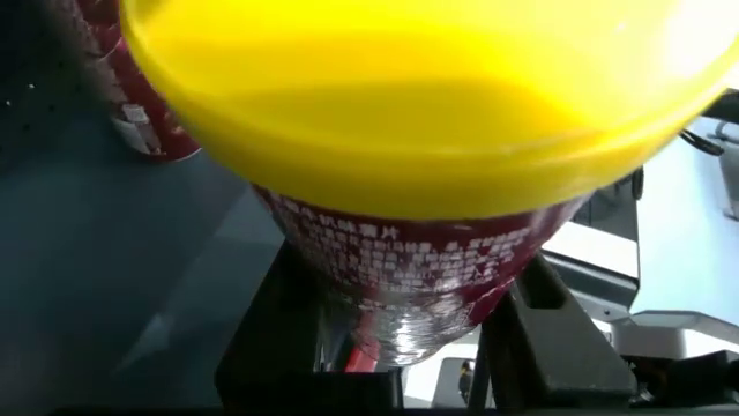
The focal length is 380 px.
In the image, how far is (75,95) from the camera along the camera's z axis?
314 mm

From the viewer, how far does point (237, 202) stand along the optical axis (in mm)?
285

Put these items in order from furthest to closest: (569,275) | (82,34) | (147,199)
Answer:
(569,275) > (147,199) > (82,34)

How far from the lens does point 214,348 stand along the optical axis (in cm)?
23.3

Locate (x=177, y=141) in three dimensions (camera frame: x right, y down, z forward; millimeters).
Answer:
(-142, -54, 279)

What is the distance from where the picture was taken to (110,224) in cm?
26.4

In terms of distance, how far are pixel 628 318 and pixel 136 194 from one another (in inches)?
20.44

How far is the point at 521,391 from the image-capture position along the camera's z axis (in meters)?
0.074

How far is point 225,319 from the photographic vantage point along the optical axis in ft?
0.791

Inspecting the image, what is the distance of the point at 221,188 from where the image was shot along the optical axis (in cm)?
29.0

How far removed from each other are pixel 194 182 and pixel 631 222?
0.510 metres

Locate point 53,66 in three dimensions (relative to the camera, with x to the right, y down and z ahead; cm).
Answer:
(-24.8, -11.6, 29.5)

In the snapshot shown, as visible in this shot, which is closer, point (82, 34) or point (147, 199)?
point (82, 34)

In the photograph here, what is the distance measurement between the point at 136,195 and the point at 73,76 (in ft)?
0.422

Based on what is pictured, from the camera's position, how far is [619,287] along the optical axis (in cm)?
44.4

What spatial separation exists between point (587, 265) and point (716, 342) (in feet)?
0.435

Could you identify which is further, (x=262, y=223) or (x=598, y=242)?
(x=598, y=242)
